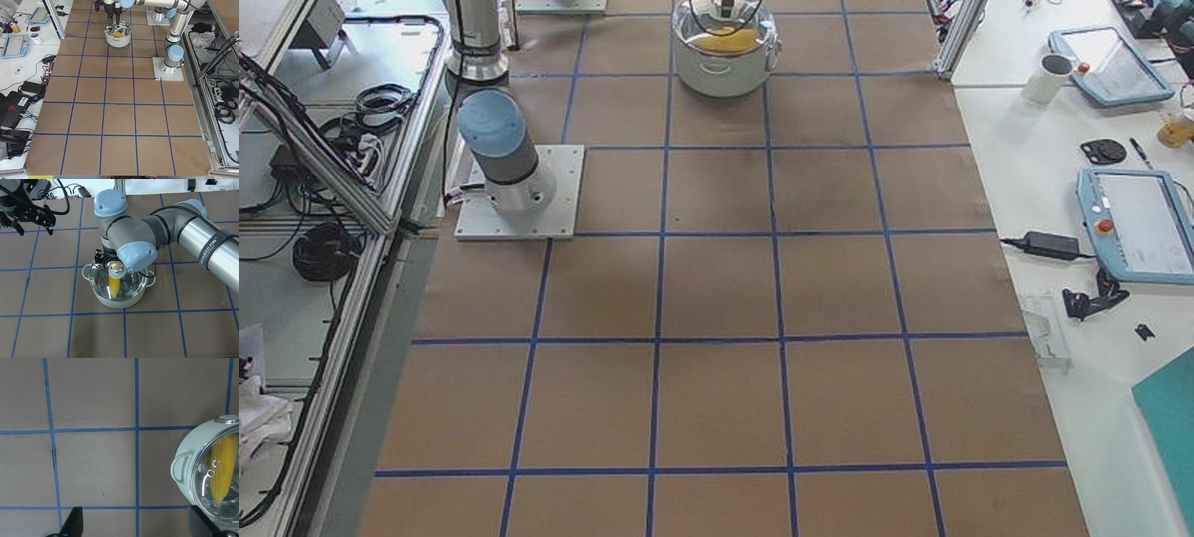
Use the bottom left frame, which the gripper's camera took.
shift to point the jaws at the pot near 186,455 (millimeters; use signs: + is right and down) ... [+129, -19]
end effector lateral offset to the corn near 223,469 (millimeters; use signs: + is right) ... +225
